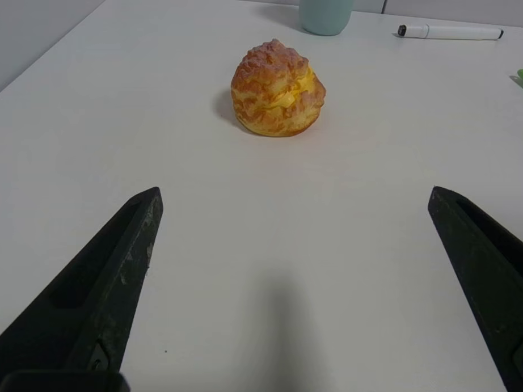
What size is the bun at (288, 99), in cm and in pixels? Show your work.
Physical size: about 7.6 cm
Edge pixels: (235, 70), (318, 116)
Size in the image = sqrt((318 - 235)^2 + (116 - 70)^2) = 95 px
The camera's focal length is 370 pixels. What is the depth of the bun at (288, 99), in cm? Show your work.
Depth = focal length * physical size / size in the image = 370 * 7.6 / 95 = 29.6 cm
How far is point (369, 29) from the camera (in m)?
0.507
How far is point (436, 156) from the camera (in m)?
0.303
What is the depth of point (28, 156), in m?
0.269
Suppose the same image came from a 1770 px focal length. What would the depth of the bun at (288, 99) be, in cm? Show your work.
Depth = focal length * physical size / size in the image = 1770 * 7.6 / 95 = 141.6 cm
